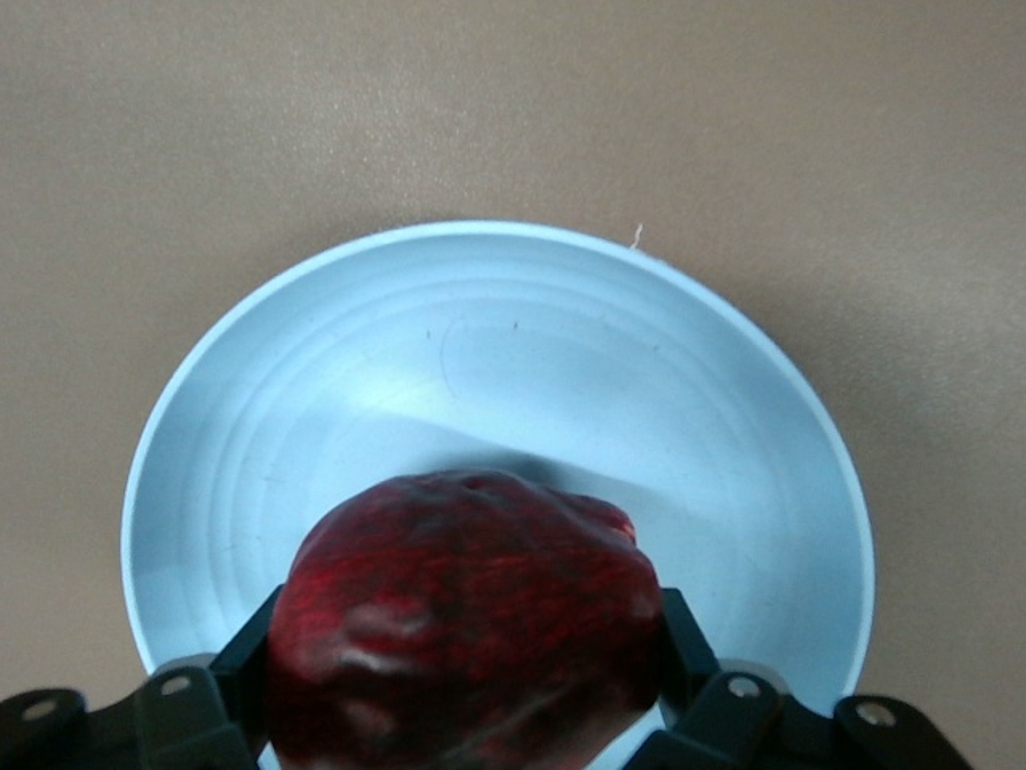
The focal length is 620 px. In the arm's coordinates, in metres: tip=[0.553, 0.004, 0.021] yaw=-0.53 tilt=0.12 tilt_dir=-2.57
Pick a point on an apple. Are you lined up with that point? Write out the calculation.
Apple: at (465, 634)
Spot straight below the gripper: (489, 574)
Error right in the picture ~ 0.005 m (measured in the arm's xy plane; from this camera angle, the point appears left of the landing spot)
Error up in the picture ~ 0.029 m (measured in the arm's xy plane; from this camera angle, the point appears below the landing spot)
Picture right, in the arm's axes = (cos(yaw), sin(yaw)) = (cos(-0.53), sin(-0.53)) = (0.863, -0.506)
Picture up, in the arm's axes = (-sin(yaw), cos(yaw)) = (0.506, 0.863)
Move = error right * picture right + error up * picture up = 0.005 * (0.863, -0.506) + 0.029 * (0.506, 0.863) = (0.019, 0.022) m
Goal = tip + move = (0.553, 0.004) + (0.019, 0.022) = (0.572, 0.026) m
Length of the move = sqrt(0.019**2 + 0.022**2) = 0.029 m
Lined up (within 0.02 m)? 0.029 >= 0.02, so no
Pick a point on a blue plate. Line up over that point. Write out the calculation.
Blue plate: at (481, 369)
Spot straight below the gripper: (489, 574)
Error right in the picture ~ 0.001 m
Error up in the picture ~ 0.066 m
Picture right, in the arm's axes = (cos(yaw), sin(yaw)) = (cos(-0.53), sin(-0.53)) = (0.863, -0.506)
Picture up, in the arm's axes = (-sin(yaw), cos(yaw)) = (0.506, 0.863)
Move = error right * picture right + error up * picture up = 0.001 * (0.863, -0.506) + 0.066 * (0.506, 0.863) = (0.034, 0.056) m
Goal = tip + move = (0.553, 0.004) + (0.034, 0.056) = (0.587, 0.060) m
Length of the move = sqrt(0.034**2 + 0.056**2) = 0.066 m
Lined up before moving (within 0.02 m)? 0.066 >= 0.02, so no
